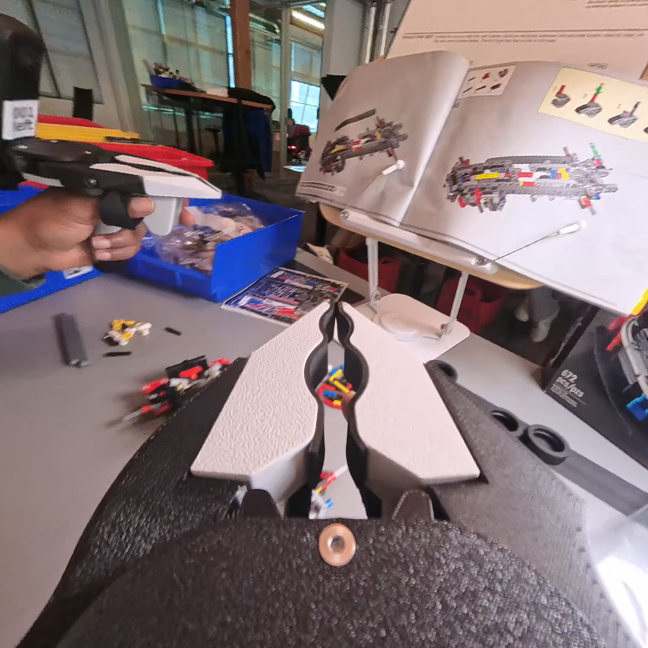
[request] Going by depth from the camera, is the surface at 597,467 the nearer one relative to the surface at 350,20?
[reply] Yes.
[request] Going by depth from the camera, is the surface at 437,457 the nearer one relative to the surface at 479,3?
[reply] Yes.
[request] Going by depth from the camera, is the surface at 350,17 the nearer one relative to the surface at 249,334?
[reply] No.
